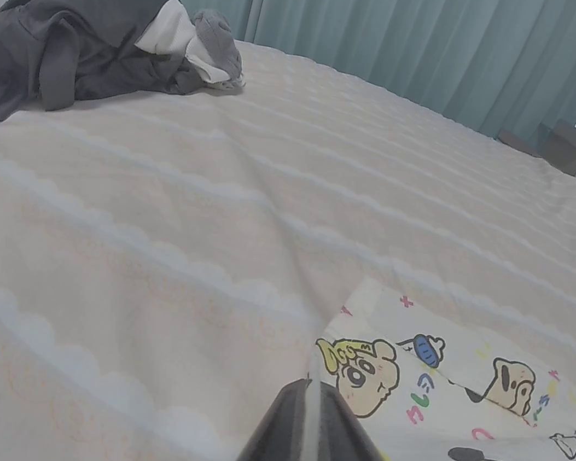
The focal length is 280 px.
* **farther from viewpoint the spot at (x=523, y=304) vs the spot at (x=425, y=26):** spot at (x=425, y=26)
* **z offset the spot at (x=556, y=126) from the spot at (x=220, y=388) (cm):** 96.1
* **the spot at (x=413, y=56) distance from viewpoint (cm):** 110.5
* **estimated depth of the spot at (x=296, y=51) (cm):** 123.0
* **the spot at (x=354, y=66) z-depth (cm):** 121.0
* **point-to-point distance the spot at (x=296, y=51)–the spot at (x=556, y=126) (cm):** 142.2
